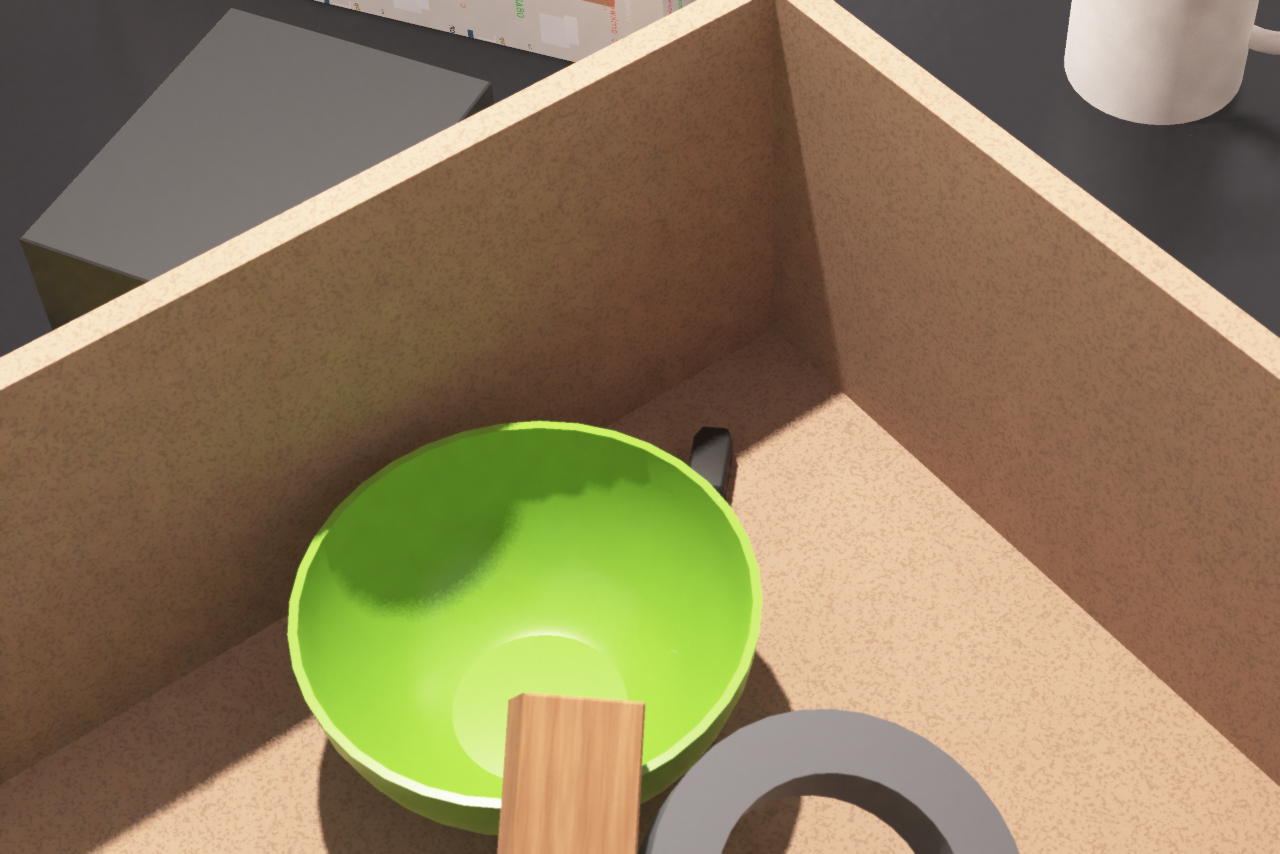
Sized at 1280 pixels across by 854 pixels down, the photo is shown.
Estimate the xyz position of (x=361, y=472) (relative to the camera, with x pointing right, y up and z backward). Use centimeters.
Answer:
(-9.6, -1.6, -76.2)

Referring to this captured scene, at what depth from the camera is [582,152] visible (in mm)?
730

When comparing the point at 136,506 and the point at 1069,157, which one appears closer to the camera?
the point at 136,506

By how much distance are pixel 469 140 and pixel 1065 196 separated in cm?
18.7

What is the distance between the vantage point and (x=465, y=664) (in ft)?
2.503

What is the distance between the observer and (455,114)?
87.7cm

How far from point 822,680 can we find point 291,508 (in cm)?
19.1

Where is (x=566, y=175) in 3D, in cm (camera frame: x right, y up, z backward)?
(-2.4, 8.4, -73.2)

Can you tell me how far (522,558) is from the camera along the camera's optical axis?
2.542 ft

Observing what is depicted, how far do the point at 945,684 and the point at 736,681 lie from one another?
105mm

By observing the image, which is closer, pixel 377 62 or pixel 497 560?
pixel 497 560

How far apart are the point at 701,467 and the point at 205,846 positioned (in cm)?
22.1

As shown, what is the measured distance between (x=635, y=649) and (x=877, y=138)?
193mm

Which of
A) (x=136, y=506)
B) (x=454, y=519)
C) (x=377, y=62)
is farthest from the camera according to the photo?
(x=377, y=62)

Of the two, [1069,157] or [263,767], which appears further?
[1069,157]

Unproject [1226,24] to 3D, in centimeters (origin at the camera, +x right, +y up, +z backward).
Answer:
(24.0, 16.5, -90.1)

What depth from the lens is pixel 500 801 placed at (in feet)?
2.153

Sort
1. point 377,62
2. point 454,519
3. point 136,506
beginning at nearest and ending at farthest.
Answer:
1. point 136,506
2. point 454,519
3. point 377,62

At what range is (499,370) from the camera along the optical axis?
0.774 meters

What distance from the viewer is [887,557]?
0.790 metres

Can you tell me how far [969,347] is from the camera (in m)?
0.748

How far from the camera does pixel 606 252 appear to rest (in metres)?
0.771

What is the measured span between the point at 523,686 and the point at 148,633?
12.8cm
